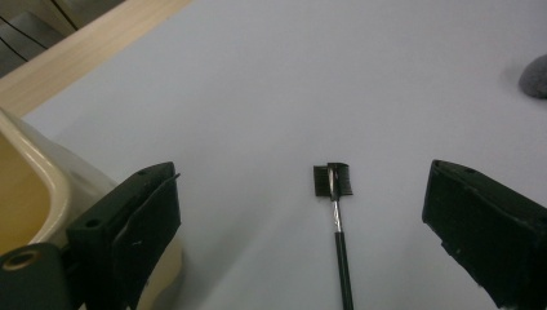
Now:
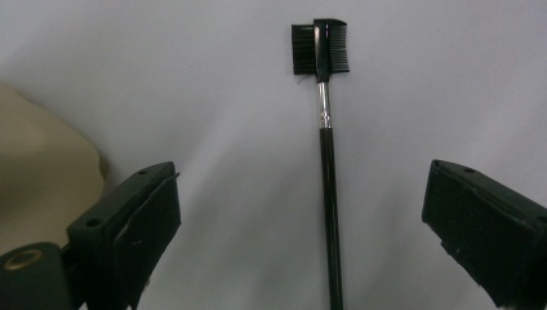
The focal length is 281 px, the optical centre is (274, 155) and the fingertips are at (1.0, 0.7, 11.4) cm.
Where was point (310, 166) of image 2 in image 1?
[328, 258]
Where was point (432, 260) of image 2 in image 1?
out of view
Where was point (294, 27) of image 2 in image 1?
[315, 167]
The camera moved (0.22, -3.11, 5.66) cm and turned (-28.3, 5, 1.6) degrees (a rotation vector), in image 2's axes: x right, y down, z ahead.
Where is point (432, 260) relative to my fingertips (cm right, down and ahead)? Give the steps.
In image 1: out of view, so can't triangulate
Estimated depth ≈ 13.2 cm
Right of the camera = (x − centre x) × depth ÷ focal length = (432 − 274) × 13.2 ÷ 281 = 7.4 cm
Down from the camera = (y − centre y) × depth ÷ focal length = (260 − 155) × 13.2 ÷ 281 = 4.9 cm
Offset = (right, down, depth) − fingertips = (7.4, 4.9, 13.2) − (1.0, 0.7, 11.4) = (6.4, 4.2, 1.8) cm
Between the fingers? no
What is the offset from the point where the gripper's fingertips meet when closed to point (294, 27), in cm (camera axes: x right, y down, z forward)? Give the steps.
In image 1: (315, 167)
Lens distortion: small
With the camera's turn undone = (315, 167) rotated by (28.3, -5, -1.6) degrees = (291, 18)
Parallax in y = 18 − 27 = -9 px, too small to triangulate
Estimated depth ≈ 12.8 cm
Right of the camera = (x − centre x) × depth ÷ focal length = (294 − 274) × 12.8 ÷ 281 = 0.9 cm
Down from the camera = (y − centre y) × depth ÷ focal length = (27 − 155) × 12.8 ÷ 281 = -5.8 cm
Offset = (right, down, depth) − fingertips = (0.9, -5.8, 12.8) − (1.0, 0.7, 11.4) = (-0.1, -6.5, 1.4) cm
Between the fingers? no
